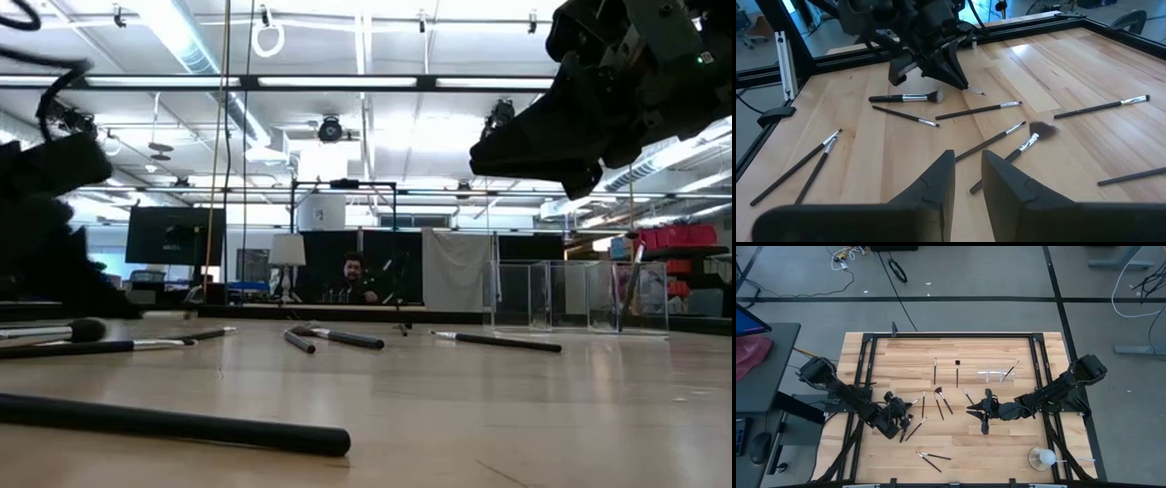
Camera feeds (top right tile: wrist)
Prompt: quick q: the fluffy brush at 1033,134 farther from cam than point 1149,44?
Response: No

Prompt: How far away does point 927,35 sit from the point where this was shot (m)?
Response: About 0.332 m

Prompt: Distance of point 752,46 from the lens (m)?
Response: About 3.476 m

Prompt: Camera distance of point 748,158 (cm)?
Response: About 32.1 cm

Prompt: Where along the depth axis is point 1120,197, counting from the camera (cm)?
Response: About 21.4 cm

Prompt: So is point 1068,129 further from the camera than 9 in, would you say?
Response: Yes

